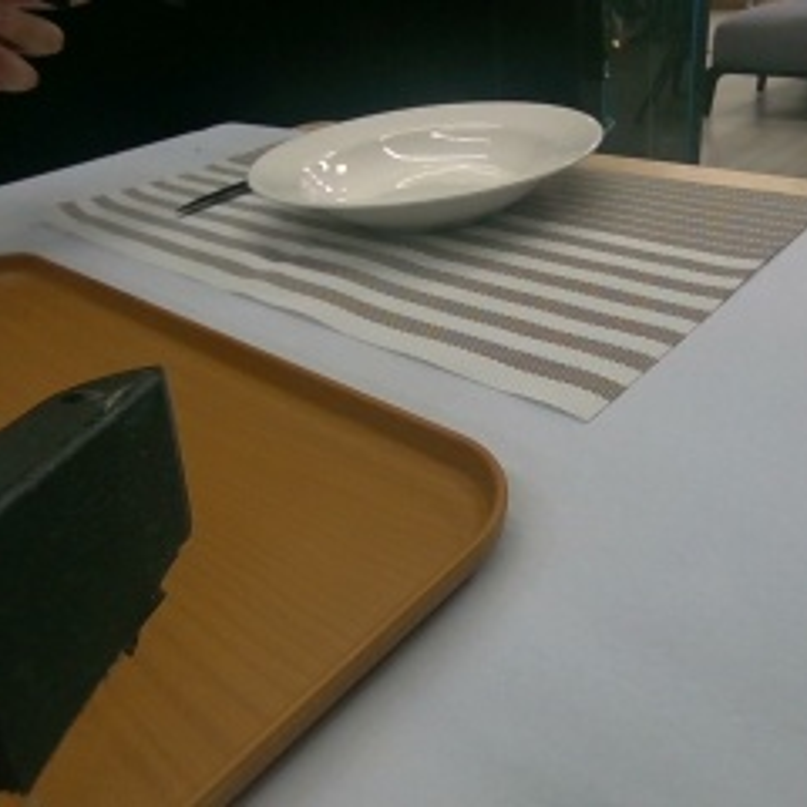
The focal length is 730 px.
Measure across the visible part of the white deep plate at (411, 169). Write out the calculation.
Actual size ~ 18.9 cm
Edge pixels: (250, 176), (575, 159)
Size in the image = sqrt((575 - 250)**2 + (176 - 159)**2) = 325 px
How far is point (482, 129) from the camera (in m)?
0.498
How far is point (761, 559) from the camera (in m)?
0.190
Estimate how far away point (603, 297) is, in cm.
32.8
